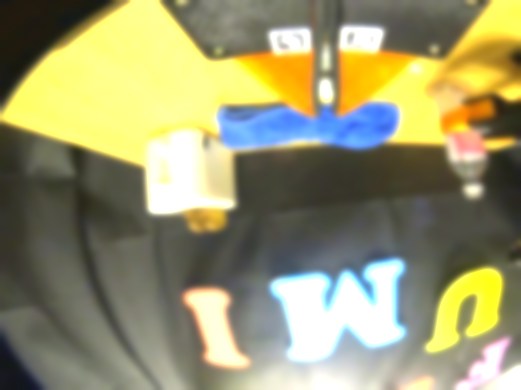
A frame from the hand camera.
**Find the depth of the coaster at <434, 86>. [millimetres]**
241 millimeters

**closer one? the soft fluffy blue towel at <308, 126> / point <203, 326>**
the soft fluffy blue towel at <308, 126>

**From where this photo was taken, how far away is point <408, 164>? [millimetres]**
552 millimeters

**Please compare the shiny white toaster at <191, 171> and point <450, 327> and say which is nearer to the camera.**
the shiny white toaster at <191, 171>

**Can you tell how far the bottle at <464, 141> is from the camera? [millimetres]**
205 millimeters

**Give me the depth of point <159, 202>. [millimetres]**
386 millimeters

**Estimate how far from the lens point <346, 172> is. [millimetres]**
579 millimeters

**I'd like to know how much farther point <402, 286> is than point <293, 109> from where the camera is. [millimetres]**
170 millimeters

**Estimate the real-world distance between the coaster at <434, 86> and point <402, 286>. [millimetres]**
578 millimeters

